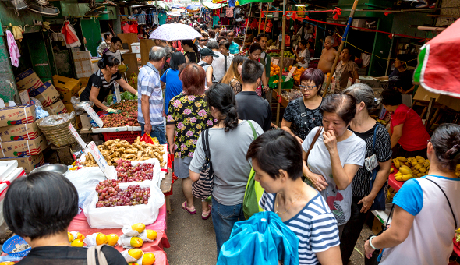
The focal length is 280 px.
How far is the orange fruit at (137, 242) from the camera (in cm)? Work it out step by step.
Edges: (130, 242), (143, 242)
True span ≈ 10.6 cm
Apparent span = 143 - 130 = 13 px
Distance from the camera = focal length · true span / apparent span = 280 · 10.6 / 13 = 228.3 cm
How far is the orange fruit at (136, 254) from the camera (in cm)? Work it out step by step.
Edges: (128, 253), (142, 253)
True span ≈ 11.3 cm
Apparent span = 142 - 128 = 14 px
Distance from the camera = focal length · true span / apparent span = 280 · 11.3 / 14 = 226.0 cm
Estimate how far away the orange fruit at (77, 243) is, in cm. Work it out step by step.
Edges: (70, 243), (83, 243)
True span ≈ 10.1 cm
Apparent span = 83 - 70 = 13 px
Distance from the camera = focal length · true span / apparent span = 280 · 10.1 / 13 = 217.5 cm
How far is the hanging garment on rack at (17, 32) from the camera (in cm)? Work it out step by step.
Edges: (10, 23), (16, 40)
True span ≈ 31.0 cm
Apparent span = √((16 - 10)² + (40 - 23)²) = 18 px
Distance from the camera = focal length · true span / apparent span = 280 · 31.0 / 18 = 482.2 cm
